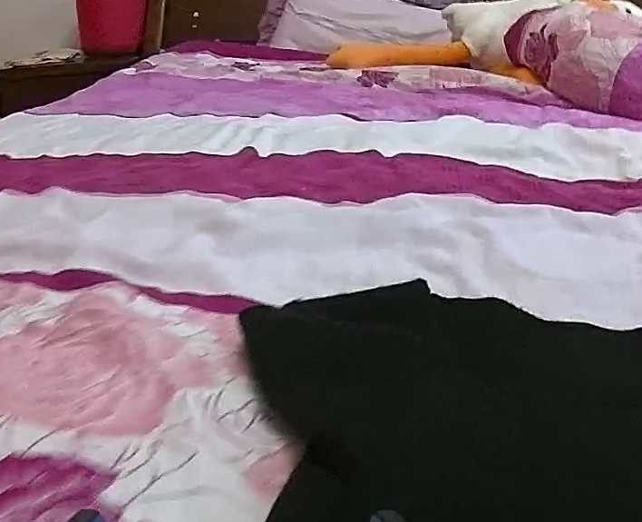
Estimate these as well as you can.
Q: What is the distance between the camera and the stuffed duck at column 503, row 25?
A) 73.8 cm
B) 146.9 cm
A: B
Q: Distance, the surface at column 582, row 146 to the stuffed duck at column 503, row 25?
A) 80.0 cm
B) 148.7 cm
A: A
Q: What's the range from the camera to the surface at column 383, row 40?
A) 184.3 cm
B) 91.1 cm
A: A
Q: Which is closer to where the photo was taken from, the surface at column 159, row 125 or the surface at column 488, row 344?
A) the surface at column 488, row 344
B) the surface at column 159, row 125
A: A
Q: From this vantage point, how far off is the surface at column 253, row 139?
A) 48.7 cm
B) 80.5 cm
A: B
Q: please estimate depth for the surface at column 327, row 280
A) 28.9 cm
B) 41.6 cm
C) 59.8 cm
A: B
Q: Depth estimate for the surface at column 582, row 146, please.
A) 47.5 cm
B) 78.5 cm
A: B
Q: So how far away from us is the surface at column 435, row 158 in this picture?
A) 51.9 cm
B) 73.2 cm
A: B
